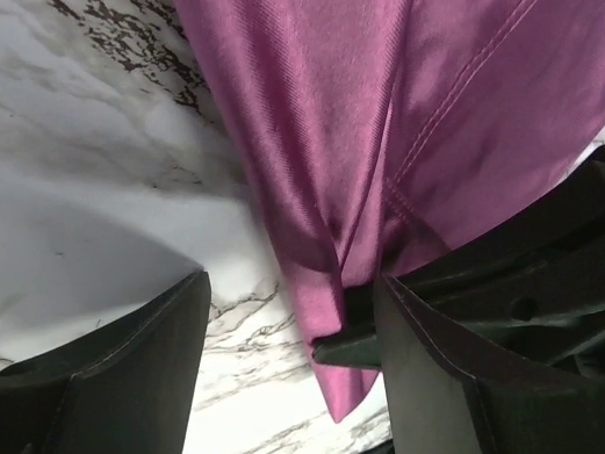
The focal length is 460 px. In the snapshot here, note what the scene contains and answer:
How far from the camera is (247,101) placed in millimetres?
109

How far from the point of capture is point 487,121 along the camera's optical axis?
0.615ft

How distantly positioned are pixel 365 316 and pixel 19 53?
0.140m

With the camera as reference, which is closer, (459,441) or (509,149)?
(459,441)

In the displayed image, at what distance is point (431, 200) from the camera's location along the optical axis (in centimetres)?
20.1

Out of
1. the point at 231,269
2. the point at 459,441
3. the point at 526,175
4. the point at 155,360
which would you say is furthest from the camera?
the point at 526,175

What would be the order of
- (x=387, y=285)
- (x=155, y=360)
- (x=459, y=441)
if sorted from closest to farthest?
(x=459, y=441)
(x=155, y=360)
(x=387, y=285)

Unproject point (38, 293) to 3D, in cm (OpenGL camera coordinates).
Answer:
(-6.9, -1.7, -11.9)

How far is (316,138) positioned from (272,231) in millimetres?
32

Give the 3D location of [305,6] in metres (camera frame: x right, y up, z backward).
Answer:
(0.001, 0.051, -0.104)

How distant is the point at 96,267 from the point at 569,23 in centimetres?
19.4

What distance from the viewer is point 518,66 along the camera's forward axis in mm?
176

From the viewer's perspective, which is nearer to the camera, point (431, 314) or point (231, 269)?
point (431, 314)

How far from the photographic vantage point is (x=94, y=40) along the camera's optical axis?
0.089 meters

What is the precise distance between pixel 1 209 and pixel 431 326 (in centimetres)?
9.7

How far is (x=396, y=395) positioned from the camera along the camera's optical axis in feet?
0.359

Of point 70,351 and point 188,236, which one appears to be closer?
point 70,351

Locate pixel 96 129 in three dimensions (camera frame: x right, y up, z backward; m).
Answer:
(-0.045, 0.022, -0.100)

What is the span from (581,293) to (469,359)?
3.22 inches

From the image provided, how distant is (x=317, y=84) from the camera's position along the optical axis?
0.389 ft

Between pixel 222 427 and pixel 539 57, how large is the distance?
225 mm

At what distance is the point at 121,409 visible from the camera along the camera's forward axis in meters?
0.079

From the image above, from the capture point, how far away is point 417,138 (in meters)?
0.168
